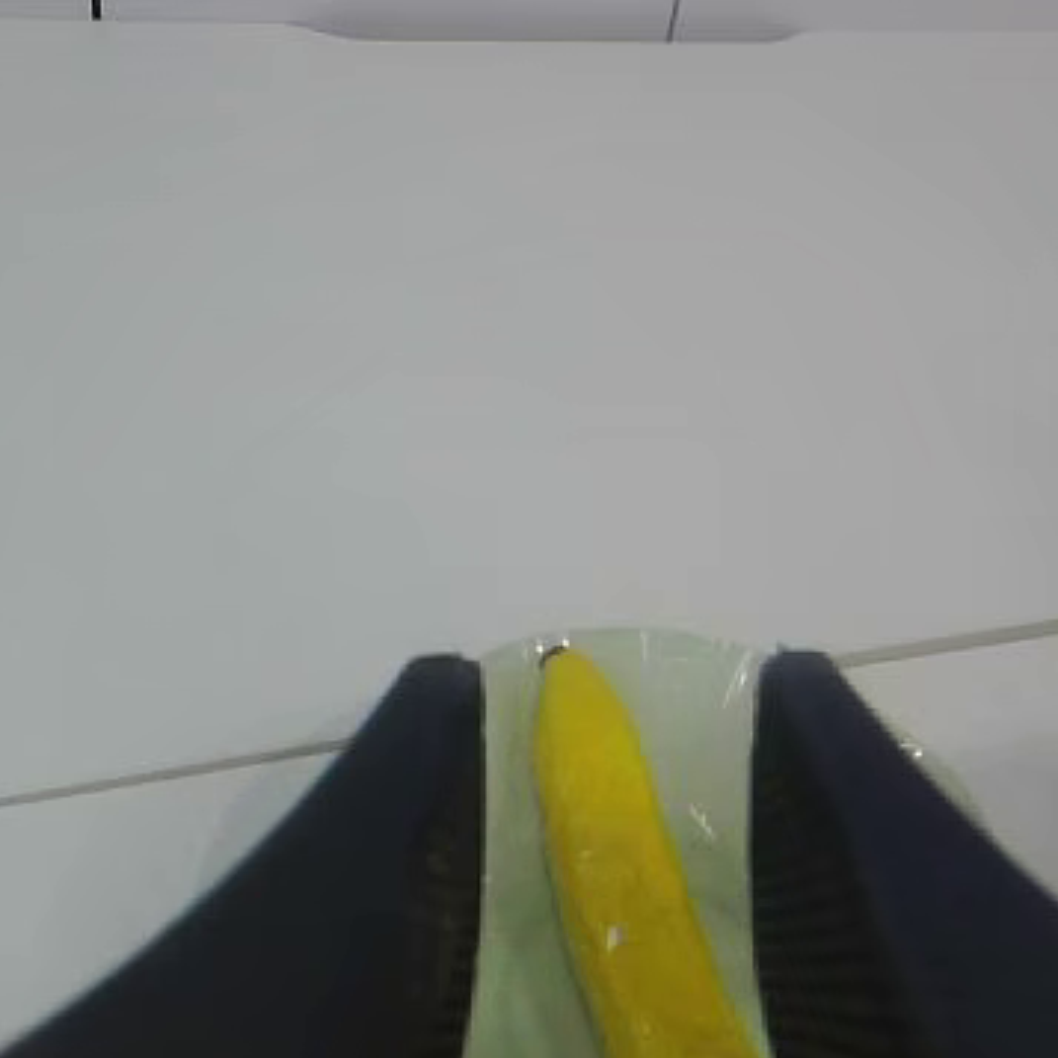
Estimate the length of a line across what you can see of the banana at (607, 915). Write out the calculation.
True size ~ 3.9 cm
Edge pixels: (563, 933), (685, 886)
Size in the image = sqrt((685 - 563)**2 + (933 - 886)**2) = 131 px
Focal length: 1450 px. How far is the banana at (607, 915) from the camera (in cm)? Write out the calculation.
Depth = focal length * true size / size in the image = 1450 * 3.9 / 131 = 43.2 cm
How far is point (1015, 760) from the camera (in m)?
0.56
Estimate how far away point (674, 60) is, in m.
1.05
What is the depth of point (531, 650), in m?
0.49
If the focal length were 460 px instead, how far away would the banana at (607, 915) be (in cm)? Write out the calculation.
Depth = focal length * true size / size in the image = 460 * 3.9 / 131 = 13.7 cm
